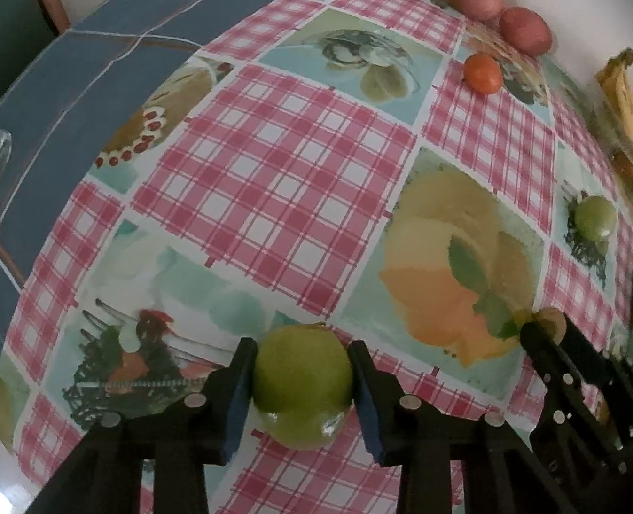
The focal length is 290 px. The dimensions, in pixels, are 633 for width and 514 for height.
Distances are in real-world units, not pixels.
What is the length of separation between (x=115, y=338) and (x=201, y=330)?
0.05 meters

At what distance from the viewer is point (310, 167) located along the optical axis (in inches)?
5.82

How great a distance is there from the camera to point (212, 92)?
0.15m

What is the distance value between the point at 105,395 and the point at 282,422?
0.10 meters

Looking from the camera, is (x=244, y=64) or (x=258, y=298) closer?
(x=258, y=298)

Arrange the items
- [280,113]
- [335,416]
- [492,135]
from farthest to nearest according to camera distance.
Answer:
[492,135], [280,113], [335,416]

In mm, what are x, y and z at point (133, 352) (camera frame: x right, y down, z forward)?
(-88, 46, 114)

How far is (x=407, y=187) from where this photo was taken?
0.499ft

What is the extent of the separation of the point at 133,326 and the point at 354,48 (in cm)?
23.7

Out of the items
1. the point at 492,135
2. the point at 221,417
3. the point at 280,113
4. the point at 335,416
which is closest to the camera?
the point at 221,417

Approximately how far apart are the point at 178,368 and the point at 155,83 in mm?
186

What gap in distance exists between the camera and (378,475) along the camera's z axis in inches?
4.38

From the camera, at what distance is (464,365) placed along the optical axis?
0.13 m

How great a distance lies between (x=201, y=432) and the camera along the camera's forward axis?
2.39 inches

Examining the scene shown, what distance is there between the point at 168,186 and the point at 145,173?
1.9cm

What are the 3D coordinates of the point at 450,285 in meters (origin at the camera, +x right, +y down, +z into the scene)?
(0.072, 0.014, 0.141)

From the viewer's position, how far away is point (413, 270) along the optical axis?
141 mm

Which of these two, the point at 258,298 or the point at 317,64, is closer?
the point at 258,298

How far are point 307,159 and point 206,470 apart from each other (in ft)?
0.55

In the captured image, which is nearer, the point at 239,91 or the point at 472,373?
the point at 472,373

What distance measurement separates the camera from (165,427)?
0.06 meters

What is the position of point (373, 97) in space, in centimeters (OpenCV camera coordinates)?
(3.8, -10.5, 16.7)

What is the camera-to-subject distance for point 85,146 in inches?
5.40
